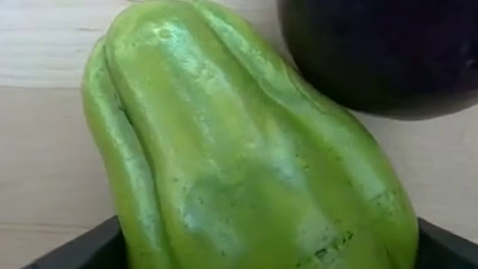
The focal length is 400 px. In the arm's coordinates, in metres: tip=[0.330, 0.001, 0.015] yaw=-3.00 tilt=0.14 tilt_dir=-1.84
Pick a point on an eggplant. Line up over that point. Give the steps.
Eggplant: at (426, 16)
Going straight down, the gripper lands at: (253, 232)
Gap right in the image ≈ 0.027 m
Gap up in the image ≈ 0.052 m
Image right, in the arm's axes = (cos(yaw), sin(yaw)) = (cos(-3.00), sin(-3.00)) = (-0.990, -0.141)
Image up, in the arm's axes = (-sin(yaw), cos(yaw)) = (0.141, -0.990)
Move = gap right × image right + gap up × image up = 0.027 × (-0.990, -0.141) + 0.052 × (0.141, -0.990) = (-0.019, -0.055) m
New position = tip + move = (0.330, 0.001) + (-0.019, -0.055) = (0.311, -0.054) m
Length of the move = √((-0.019)² + (-0.055)²) = 0.058 m
Already lined up (within 0.02 m)? 0.058 ≥ 0.02, so no
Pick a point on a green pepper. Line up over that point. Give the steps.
Green pepper: at (264, 206)
Going straight down, the gripper lands at: (253, 232)
Gap right in the image ≈ -0.002 m
Gap up in the image ≈ 0.016 m
Image right, in the arm's axes = (cos(yaw), sin(yaw)) = (cos(-3.00), sin(-3.00)) = (-0.990, -0.141)
Image up, in the arm's axes = (-sin(yaw), cos(yaw)) = (0.141, -0.990)
Move = gap right × image right + gap up × image up = -0.002 × (-0.990, -0.141) + 0.016 × (0.141, -0.990) = (0.004, -0.016) m
New position = tip + move = (0.330, 0.001) + (0.004, -0.016) = (0.334, -0.015) m
Length of the move = √(0.004² + (-0.016)²) = 0.016 m
Already lined up (within 0.02 m)? 0.016 < 0.02, so yes
